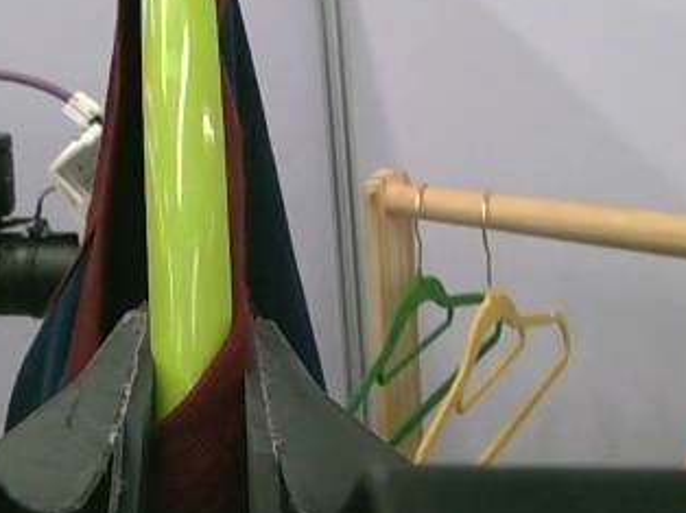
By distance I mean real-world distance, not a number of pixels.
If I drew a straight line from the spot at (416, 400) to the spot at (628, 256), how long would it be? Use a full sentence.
The distance of the spot at (416, 400) from the spot at (628, 256) is about 0.293 m.
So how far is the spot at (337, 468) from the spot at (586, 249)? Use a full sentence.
In the real scene, the spot at (337, 468) and the spot at (586, 249) are separated by 0.935 m, point to point.
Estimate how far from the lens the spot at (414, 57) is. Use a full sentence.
The photo places the spot at (414, 57) at a depth of 1.103 m.
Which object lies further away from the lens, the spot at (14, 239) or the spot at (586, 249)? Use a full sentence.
When the spot at (14, 239) and the spot at (586, 249) are compared by camera distance, the farther is the spot at (586, 249).
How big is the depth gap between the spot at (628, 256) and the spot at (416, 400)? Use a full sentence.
Taking the spot at (416, 400) as the reference, the spot at (628, 256) is farther away by 0.125 m.
